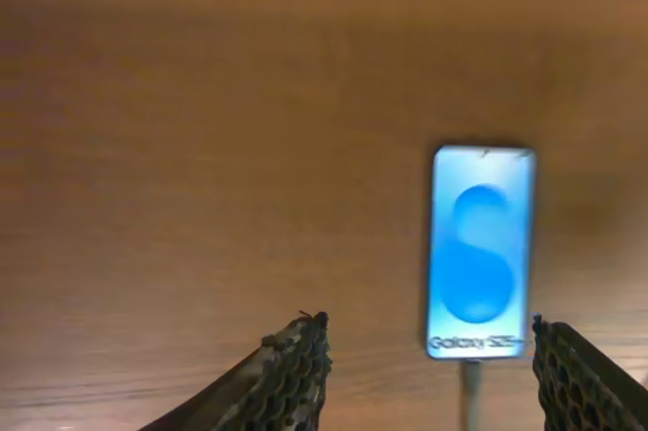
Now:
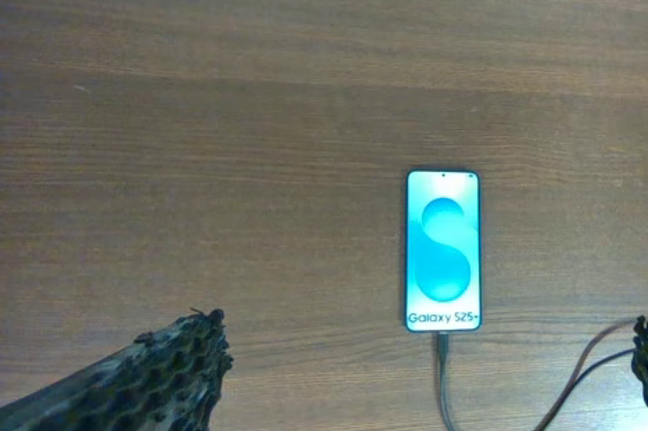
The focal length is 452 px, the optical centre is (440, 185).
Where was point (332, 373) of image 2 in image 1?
[333, 405]
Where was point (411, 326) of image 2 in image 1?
[433, 352]
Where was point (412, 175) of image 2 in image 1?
[441, 154]
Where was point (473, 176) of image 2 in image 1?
[526, 156]
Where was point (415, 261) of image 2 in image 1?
[442, 269]
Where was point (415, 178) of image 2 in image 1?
[445, 158]
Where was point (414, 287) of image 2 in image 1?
[438, 304]
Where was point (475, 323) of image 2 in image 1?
[516, 349]
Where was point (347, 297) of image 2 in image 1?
[352, 313]
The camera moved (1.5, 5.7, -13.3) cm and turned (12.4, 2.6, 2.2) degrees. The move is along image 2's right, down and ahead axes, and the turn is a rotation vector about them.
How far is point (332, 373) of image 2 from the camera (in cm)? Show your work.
Match in image 1: (333, 405)
Lens distortion: small
Corrected for the turn = (333, 405) rotated by (-12.4, -2.6, -2.2) degrees = (305, 552)
Parallax in y = 552 - 373 = 179 px
Pixels from centre = 552 - 185 = 367 px
Depth = (focal length * move down - pixels from centre * move ahead) / parallax = (452 * 5.7 - 367 * (-13.3)) / 179 = (2576.4 - (-4881.1)) / 179 = 7457.5 / 179 = 41.7 cm
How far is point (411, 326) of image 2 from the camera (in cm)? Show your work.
Match in image 1: (433, 352)
Lens distortion: small
Corrected for the turn = (433, 352) rotated by (-12.4, -2.6, -2.2) degrees = (420, 476)
Parallax in y = 476 - 326 = 150 px
Pixels from centre = 476 - 185 = 291 px
Depth = (focal length * move down - pixels from centre * move ahead) / parallax = (452 * 5.7 - 291 * (-13.3)) / 150 = (2576.4 - (-3870.3)) / 150 = 6446.7 / 150 = 43.0 cm
